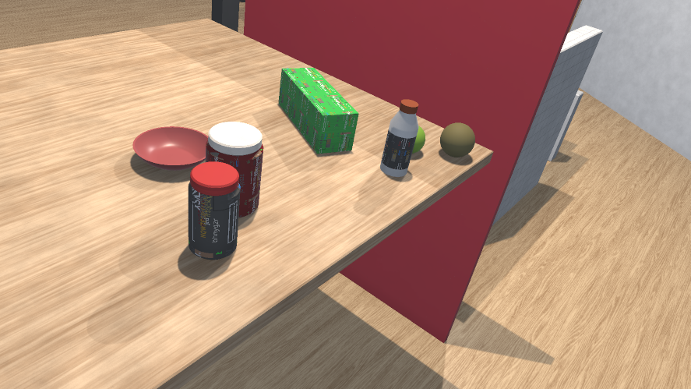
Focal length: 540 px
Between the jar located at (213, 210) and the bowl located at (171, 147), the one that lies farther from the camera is the bowl.
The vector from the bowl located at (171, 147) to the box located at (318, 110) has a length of 0.257 metres.
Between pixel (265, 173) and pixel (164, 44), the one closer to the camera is pixel (265, 173).
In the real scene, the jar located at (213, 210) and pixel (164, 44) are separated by 0.794 metres, point to point.
